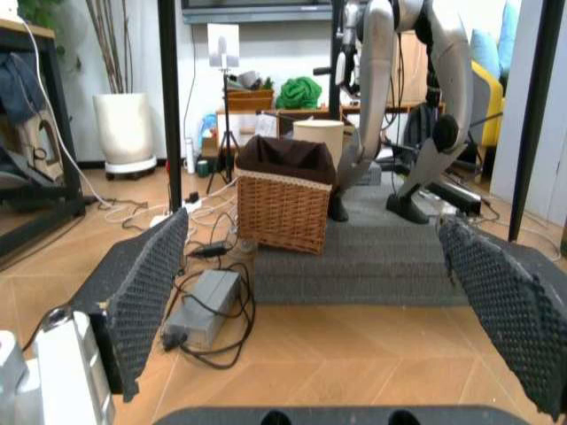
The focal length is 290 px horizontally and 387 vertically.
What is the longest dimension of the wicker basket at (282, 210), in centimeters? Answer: 28.2 cm.
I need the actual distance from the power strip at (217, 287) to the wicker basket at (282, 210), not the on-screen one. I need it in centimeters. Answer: 28.1 cm.
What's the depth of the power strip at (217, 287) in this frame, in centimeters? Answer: 92.8 cm.
